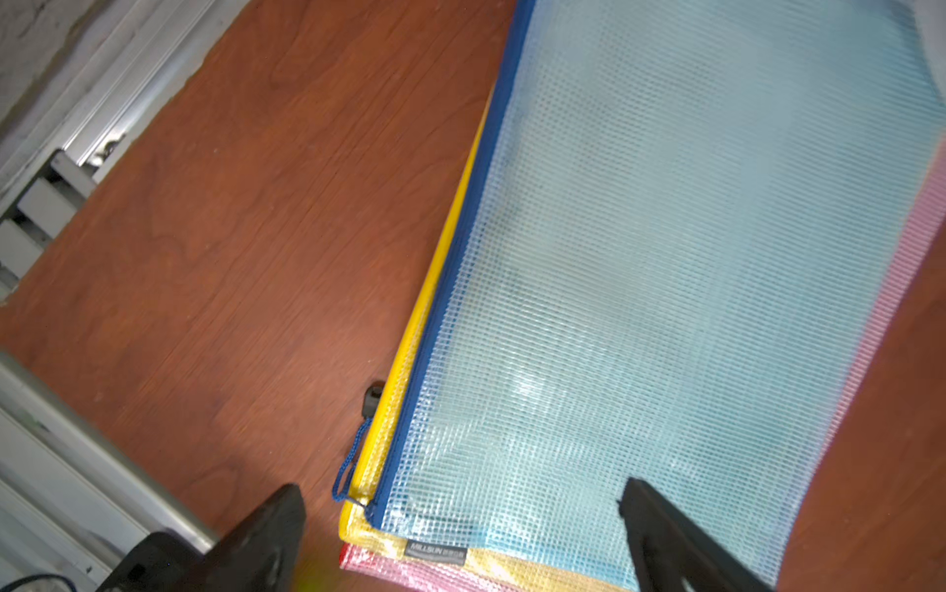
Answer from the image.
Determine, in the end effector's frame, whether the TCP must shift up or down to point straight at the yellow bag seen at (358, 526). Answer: Move the gripper down.
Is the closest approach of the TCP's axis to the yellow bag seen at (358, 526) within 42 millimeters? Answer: Nope
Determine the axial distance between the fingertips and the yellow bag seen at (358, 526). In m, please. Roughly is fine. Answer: It's 0.04 meters.
